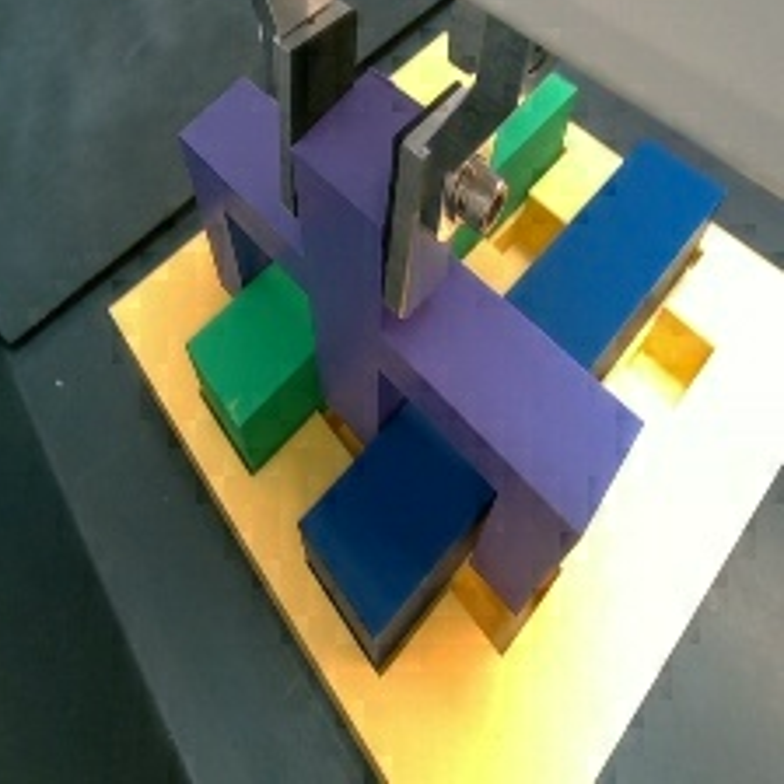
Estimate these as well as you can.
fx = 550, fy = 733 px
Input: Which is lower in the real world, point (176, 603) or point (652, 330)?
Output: Point (176, 603) is lower.
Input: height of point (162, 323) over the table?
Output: Its height is 54 mm.
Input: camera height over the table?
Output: It's 248 mm up.
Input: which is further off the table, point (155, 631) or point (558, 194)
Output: Point (558, 194) is higher.
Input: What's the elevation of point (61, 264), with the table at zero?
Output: It's 18 mm up.
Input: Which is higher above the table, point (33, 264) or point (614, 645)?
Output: Point (614, 645) is higher.
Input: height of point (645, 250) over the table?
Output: Its height is 81 mm.
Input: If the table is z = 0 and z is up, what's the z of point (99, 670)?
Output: Its height is 22 mm.
